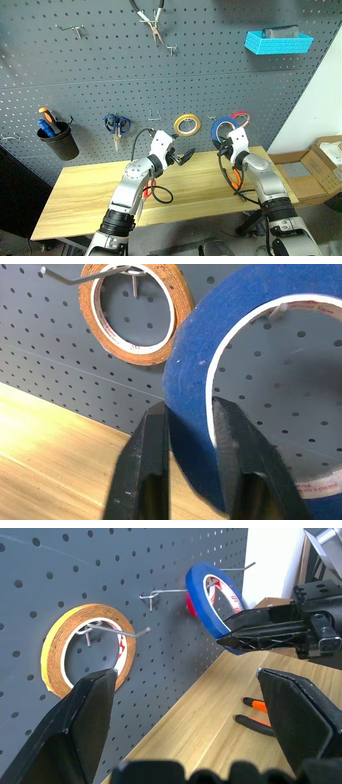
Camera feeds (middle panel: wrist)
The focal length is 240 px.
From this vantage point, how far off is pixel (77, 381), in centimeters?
It's 32.0 cm away.

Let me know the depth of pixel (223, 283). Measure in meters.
Approximately 0.096 m.

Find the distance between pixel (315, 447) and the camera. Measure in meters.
It's roughly 0.238 m from the lens.

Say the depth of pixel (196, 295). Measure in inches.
7.3 in.

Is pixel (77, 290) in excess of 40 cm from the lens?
no

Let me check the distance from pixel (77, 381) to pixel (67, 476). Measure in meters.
About 0.122 m apart.

